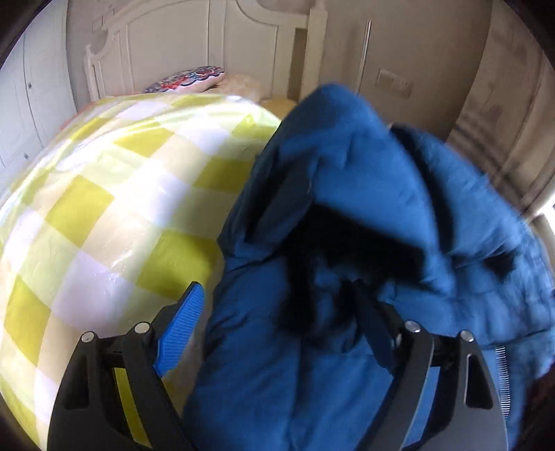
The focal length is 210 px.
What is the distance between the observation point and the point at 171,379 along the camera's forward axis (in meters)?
0.10

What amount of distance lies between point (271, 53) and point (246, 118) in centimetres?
68.6

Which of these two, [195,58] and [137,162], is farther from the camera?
[195,58]

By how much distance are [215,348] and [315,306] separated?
60mm

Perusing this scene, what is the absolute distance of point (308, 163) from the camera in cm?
8.5

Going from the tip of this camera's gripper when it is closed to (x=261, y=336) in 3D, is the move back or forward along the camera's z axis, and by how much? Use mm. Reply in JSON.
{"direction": "back", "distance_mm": 24}

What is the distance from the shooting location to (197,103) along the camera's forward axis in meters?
0.26

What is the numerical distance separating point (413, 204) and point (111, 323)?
8.21 inches

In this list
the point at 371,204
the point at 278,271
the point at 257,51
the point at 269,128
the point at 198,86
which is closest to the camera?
the point at 371,204

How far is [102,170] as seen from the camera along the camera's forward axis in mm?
156

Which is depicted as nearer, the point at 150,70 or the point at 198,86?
the point at 198,86

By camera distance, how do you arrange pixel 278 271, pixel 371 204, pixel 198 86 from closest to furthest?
pixel 371 204, pixel 278 271, pixel 198 86

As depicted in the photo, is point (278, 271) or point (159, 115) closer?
point (278, 271)

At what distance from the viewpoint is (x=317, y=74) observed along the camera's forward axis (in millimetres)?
711

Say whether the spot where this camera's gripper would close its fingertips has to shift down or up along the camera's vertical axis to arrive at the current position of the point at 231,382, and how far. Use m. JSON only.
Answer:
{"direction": "down", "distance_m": 0.044}

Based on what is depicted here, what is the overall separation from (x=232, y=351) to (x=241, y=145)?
242mm

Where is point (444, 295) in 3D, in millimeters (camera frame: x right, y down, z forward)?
(104, 41, 98)

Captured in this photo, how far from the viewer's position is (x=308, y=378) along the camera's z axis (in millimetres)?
92

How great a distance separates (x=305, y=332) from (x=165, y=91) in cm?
76.9

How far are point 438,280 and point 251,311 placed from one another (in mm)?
111

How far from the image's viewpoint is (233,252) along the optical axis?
0.13 m

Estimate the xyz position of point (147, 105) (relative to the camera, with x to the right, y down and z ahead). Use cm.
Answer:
(-19.4, -18.5, 23.9)

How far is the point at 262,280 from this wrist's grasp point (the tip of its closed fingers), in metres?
0.01

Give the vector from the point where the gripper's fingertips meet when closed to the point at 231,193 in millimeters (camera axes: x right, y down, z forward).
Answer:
(-44, -70, 78)

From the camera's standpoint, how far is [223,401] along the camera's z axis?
8.1 centimetres

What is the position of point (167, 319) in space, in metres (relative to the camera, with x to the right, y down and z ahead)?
(-0.045, 0.037, 0.074)

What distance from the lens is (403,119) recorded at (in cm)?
78.4
